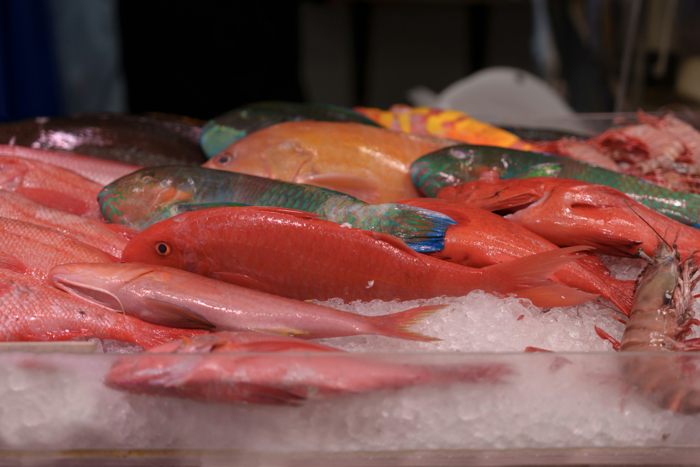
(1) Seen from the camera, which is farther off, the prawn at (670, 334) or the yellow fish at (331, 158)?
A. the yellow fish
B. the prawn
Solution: A
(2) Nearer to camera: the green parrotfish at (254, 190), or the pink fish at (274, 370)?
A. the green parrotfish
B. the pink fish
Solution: B
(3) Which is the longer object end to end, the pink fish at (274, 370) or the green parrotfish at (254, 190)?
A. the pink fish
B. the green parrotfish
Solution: B
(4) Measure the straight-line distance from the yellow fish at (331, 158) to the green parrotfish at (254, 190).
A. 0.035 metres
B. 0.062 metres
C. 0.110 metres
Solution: C
